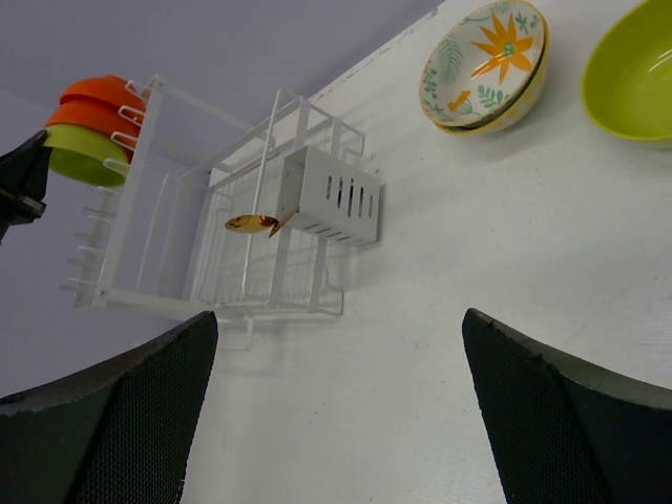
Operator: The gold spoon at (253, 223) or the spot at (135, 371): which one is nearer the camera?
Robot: spot at (135, 371)
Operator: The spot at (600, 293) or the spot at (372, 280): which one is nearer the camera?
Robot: spot at (600, 293)
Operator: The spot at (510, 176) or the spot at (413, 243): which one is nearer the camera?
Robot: spot at (510, 176)
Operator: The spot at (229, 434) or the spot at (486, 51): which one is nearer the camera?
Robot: spot at (486, 51)
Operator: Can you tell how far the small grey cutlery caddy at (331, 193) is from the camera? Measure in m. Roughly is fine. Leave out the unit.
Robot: 0.45
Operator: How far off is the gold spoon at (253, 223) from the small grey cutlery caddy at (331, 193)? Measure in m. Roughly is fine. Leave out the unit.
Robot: 0.10
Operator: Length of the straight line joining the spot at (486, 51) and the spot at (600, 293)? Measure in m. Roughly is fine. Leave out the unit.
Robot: 0.25
